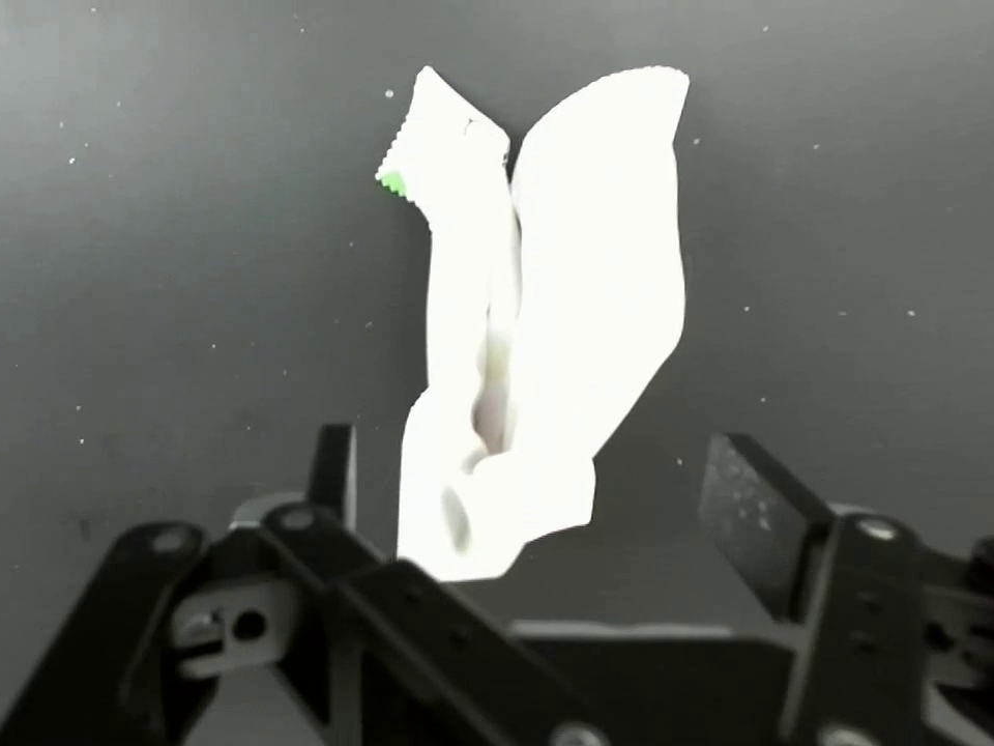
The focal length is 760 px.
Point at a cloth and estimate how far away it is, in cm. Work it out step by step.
Pixel: (598, 260)
Edges: (426, 324), (682, 324)
Apparent size = 682 - 426 = 256 px
True size ~ 7.7 cm
Depth = focal length * true size / apparent size = 760 * 7.7 / 256 = 22.9 cm
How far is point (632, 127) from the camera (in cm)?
22.7
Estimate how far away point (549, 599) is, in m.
0.295
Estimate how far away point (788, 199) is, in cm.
24.4
